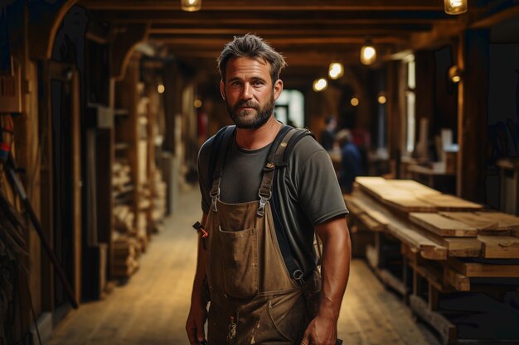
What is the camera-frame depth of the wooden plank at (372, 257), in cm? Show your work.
Edges: (370, 245), (373, 267)
True size parallel to the image plane ≈ 28.4 cm
Size in the image = √((373 - 370)² + (267 - 245)²) = 22 px
Focal length ≈ 730 px
Depth = focal length · true size / size in the image = 730 · 28.4 / 22 = 942.4 cm
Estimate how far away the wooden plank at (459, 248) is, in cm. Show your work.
Edges: (442, 243), (481, 243)
True size parallel to the image plane ≈ 26.3 cm
Size in the image = 481 - 442 = 39 px
Depth = focal length · true size / size in the image = 730 · 26.3 / 39 = 492.3 cm
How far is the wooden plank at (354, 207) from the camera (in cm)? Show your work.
Edges: (344, 194), (359, 215)
True size parallel to the image plane ≈ 31.0 cm
Size in the image = √((359 - 344)² + (215 - 194)²) = 26 px
Depth = focal length · true size / size in the image = 730 · 31.0 / 26 = 870.4 cm
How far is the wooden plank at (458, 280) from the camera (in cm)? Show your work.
Edges: (443, 274), (470, 287)
True size parallel to the image plane ≈ 20.4 cm
Size in the image = √((470 - 443)² + (287 - 274)²) = 30 px
Depth = focal length · true size / size in the image = 730 · 20.4 / 30 = 496.4 cm
